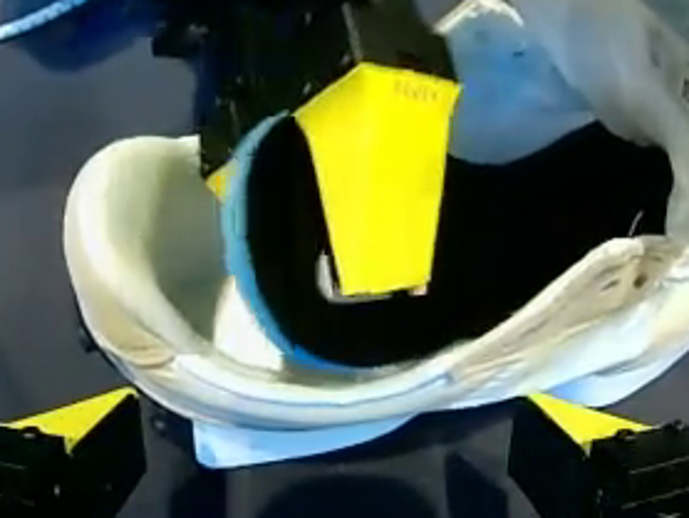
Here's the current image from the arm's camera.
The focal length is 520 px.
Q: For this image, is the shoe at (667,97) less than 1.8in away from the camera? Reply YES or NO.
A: NO.
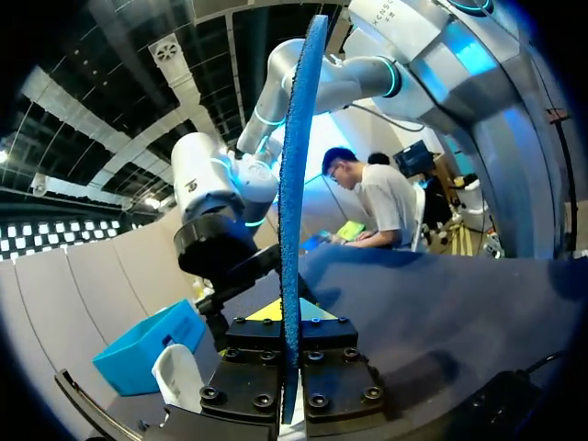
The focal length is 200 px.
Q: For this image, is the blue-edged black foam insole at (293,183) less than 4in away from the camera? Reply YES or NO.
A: YES.
